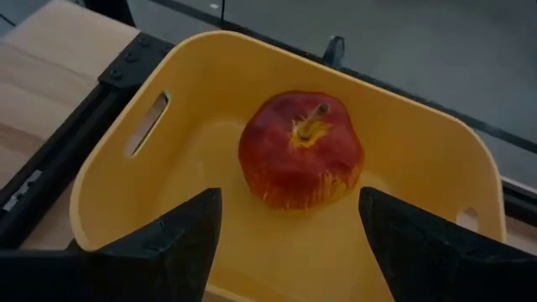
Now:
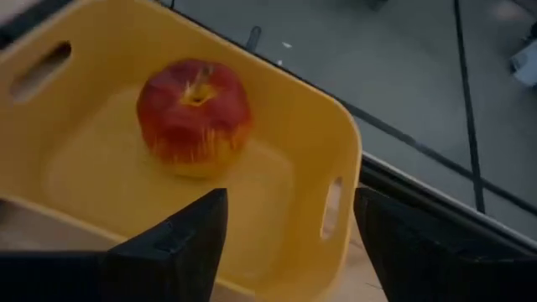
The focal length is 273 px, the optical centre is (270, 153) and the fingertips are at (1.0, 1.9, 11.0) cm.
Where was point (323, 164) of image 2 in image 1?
[441, 189]
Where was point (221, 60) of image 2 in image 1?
[321, 88]
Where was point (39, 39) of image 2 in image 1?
[144, 93]
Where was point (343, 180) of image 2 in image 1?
[479, 212]
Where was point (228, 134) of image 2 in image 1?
[346, 176]
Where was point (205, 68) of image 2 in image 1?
[321, 108]
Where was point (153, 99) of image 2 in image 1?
[260, 143]
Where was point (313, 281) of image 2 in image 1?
out of view
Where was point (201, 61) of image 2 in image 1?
[303, 93]
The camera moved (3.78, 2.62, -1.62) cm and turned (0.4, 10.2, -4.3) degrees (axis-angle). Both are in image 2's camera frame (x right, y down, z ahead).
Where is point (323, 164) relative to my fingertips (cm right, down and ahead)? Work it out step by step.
Same point in image 1: (441, 189)
Lens distortion: small
With the camera's turn undone = (441, 189) rotated by (-0.4, -10.2, 4.3) degrees = (377, 198)
Disparity in x = 377 - 323 = 54 px
Pixels from centre = 377 - 270 = 107 px
Depth = (focal length * move right - pixels from centre * move ahead) / disparity = (273 * 3.78 - 107 * (-1.62)) / 54 = (1031.94 - (-173.34)) / 54 = 1205.28 / 54 = 22.3 cm
Right of the camera = (x - centre x) * depth / focal length = (323 - 270) * 22.3 / 273 = 4.3 cm
Down from the camera = (y - centre y) * depth / focal length = (164 - 153) * 22.3 / 273 = 0.9 cm
From the fingertips = (right, down, depth) - fingertips = (4.3, 0.9, 22.3) - (1.0, 1.9, 11.0) = (3.3, -1.0, 11.3) cm
Between the fingers? no
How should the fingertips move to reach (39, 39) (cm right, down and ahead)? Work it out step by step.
Same point in image 1: (144, 93)
Lens distortion: small
With the camera's turn undone = (144, 93) rotated by (-0.4, -10.2, 4.3) degrees = (85, 77)
Disparity in x = 85 - 39 = 46 px
Pixels from centre = 85 - 270 = -185 px
Depth = (focal length * move right - pixels from centre * move ahead) / disparity = (273 * 3.78 - (-185) * (-1.62)) / 46 = (1031.94 - 299.7) / 46 = 732.24 / 46 = 15.9 cm
Right of the camera ~ -13.6 cm
Down from the camera ~ -6.8 cm
From the fingertips = (right, down, depth) - fingertips = (-13.6, -6.8, 15.9) - (1.0, 1.9, 11.0) = (-14.6, -8.7, 4.9) cm
Between the fingers? no
